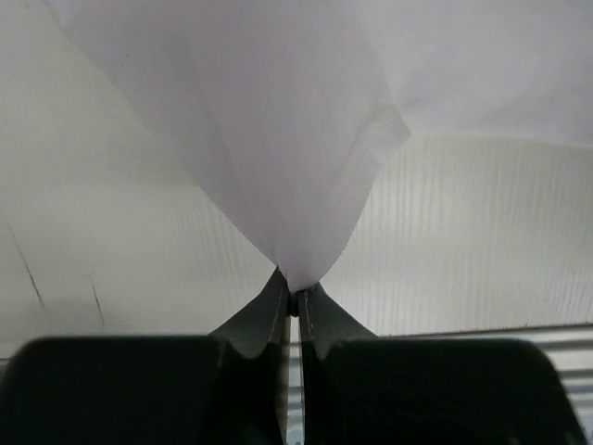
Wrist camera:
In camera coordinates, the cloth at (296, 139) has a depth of 22.0 centimetres.
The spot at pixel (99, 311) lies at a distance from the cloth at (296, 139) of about 19.3 centimetres.
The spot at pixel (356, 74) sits 20.3 centimetres from the camera.
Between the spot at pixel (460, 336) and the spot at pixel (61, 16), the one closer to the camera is the spot at pixel (61, 16).
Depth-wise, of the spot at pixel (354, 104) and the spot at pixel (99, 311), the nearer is the spot at pixel (354, 104).
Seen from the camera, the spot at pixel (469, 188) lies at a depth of 22.9 centimetres.
